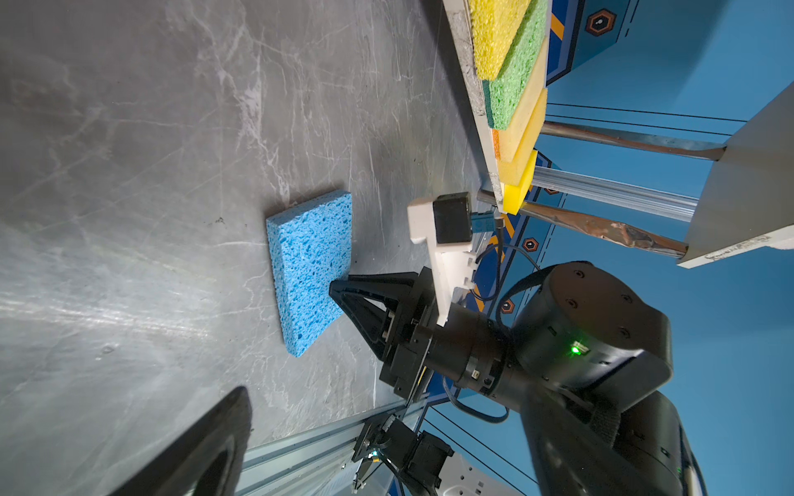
1. Which appears later when sweeping across the photo from left to right, the green sponge seen at (x=503, y=90) or the blue sponge seen at (x=307, y=231)?
the green sponge
2. Sweeping the blue sponge seen at (x=307, y=231) away from the yellow sponge seen at (x=486, y=21) means moving it which way in the image, right or left?
left
3. With one ping from a sonar on the camera, would it pick up the echo off the blue sponge seen at (x=307, y=231) before the one off the bright yellow block seen at (x=511, y=169)?
yes
4. Pulled directly away from the camera, would the yellow sponge seen at (x=486, y=21) lead the way ahead of the bright yellow block seen at (x=511, y=169)?
no
